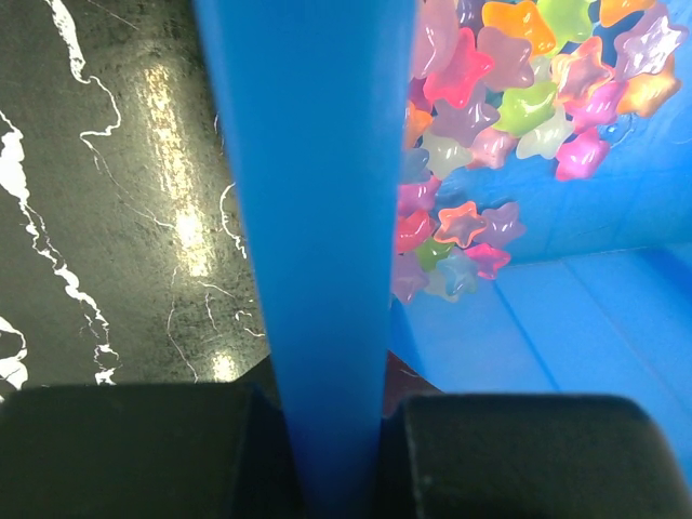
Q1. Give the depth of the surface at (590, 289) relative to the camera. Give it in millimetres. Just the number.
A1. 177

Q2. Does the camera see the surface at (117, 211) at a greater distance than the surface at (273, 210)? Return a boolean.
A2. true

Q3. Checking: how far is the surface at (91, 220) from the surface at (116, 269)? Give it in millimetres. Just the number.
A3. 27

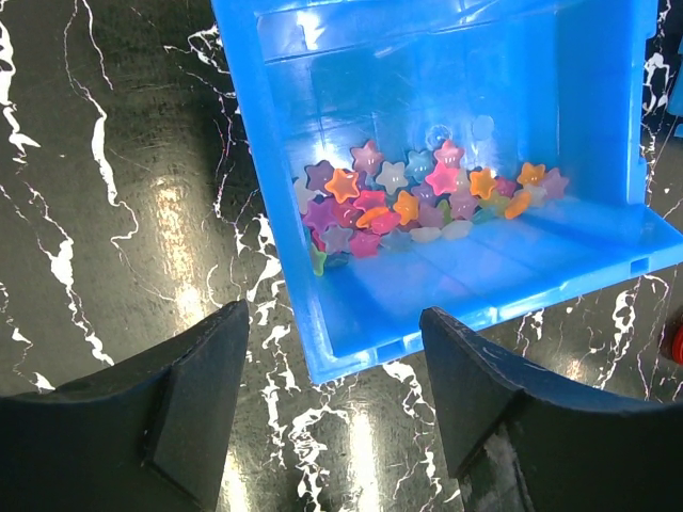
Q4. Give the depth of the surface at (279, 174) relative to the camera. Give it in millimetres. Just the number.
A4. 148

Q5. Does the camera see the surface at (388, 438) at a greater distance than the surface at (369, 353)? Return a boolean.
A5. true

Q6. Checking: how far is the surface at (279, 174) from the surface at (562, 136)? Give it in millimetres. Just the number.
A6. 234

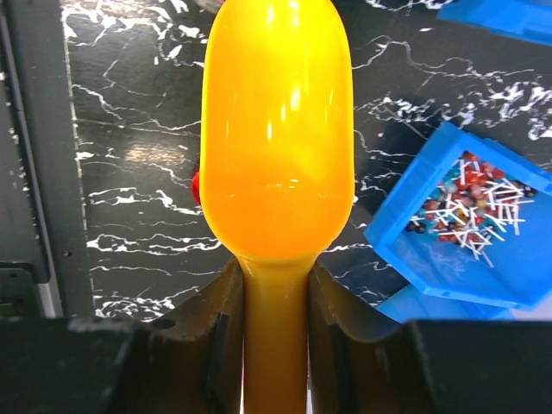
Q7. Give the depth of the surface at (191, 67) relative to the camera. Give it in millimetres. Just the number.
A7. 278

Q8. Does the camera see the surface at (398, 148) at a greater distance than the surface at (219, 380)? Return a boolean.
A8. true

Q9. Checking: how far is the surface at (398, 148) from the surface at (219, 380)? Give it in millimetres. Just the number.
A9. 345

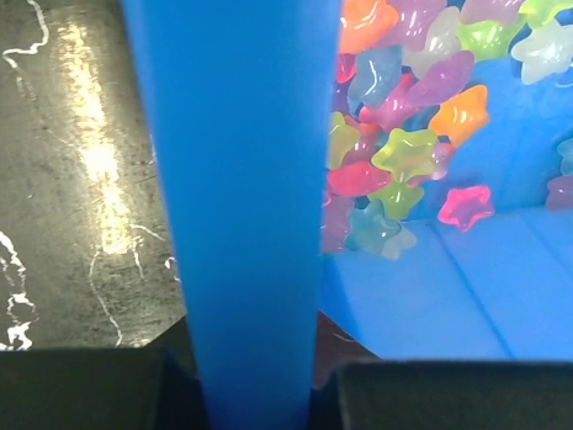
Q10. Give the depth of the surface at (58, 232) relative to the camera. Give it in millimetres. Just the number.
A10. 210

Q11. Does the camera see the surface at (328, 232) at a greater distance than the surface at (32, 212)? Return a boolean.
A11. false

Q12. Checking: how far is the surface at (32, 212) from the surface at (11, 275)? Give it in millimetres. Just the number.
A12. 34

